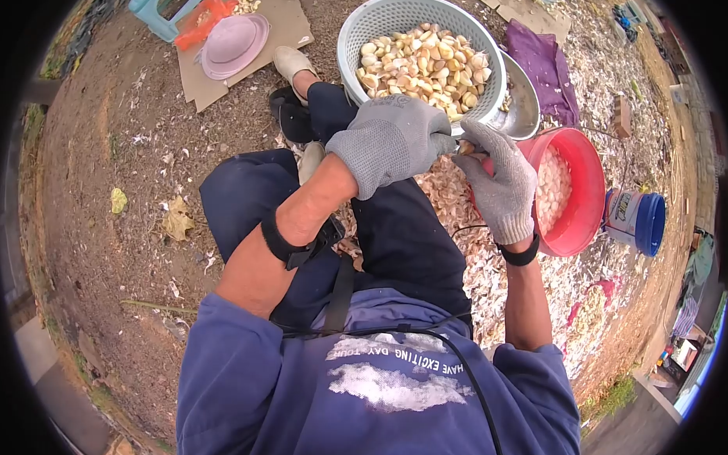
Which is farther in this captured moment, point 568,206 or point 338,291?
point 568,206

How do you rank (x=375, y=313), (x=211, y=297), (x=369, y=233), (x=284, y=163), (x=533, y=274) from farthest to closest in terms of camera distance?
1. (x=284, y=163)
2. (x=369, y=233)
3. (x=375, y=313)
4. (x=533, y=274)
5. (x=211, y=297)

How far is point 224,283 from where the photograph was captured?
241 millimetres

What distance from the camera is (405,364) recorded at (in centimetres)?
23.5

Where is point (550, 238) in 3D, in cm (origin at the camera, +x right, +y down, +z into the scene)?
(52.8, 3.0, 53.1)

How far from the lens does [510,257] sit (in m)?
0.28

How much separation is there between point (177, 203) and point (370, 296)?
0.85m

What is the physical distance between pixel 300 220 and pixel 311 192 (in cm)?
2.8

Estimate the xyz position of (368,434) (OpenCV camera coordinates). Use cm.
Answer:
(0.3, 16.5, 13.9)

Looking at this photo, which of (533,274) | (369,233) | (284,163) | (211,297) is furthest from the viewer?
(284,163)

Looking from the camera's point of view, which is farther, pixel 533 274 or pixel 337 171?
pixel 533 274

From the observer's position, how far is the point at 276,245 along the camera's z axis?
228 mm

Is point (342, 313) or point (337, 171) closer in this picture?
point (337, 171)

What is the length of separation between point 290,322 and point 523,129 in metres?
0.89

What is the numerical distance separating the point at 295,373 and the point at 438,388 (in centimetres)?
15.6

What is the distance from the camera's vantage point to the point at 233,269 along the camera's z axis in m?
0.24

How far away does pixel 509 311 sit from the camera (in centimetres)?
31.5

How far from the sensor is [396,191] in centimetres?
38.8

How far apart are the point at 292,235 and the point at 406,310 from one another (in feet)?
0.77

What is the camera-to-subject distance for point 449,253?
42.1 cm

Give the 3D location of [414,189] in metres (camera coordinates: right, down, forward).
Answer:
(0.086, -0.065, 0.403)

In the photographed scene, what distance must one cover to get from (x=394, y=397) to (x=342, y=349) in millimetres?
83

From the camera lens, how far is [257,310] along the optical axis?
0.26m
